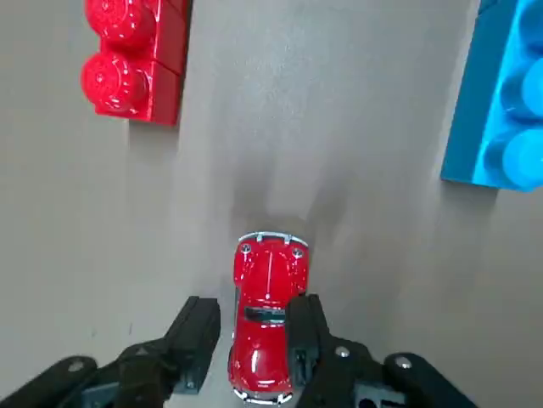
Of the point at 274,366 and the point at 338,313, the point at 274,366 is higher.
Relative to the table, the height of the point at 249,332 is 4 centimeters.
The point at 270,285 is 4 centimeters above the table.
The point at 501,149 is 5 centimeters above the table.
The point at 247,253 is 3 centimeters above the table.
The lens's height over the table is 21 centimeters.
